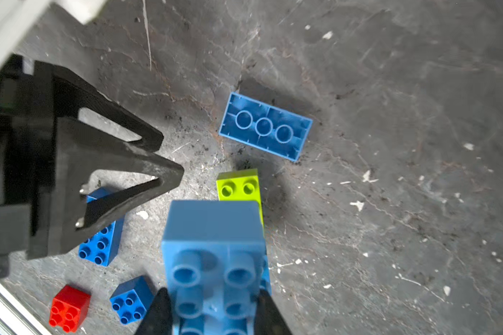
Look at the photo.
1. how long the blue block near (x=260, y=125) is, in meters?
0.065
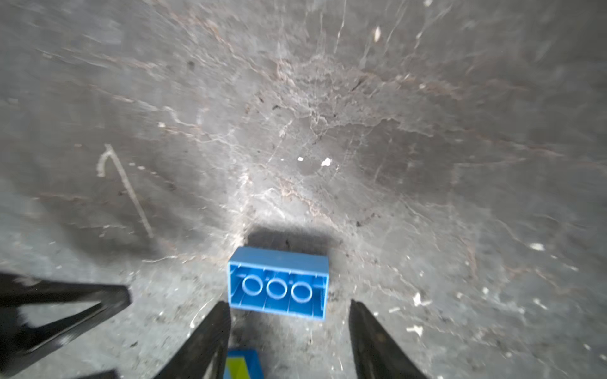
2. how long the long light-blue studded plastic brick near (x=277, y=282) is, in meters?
0.062
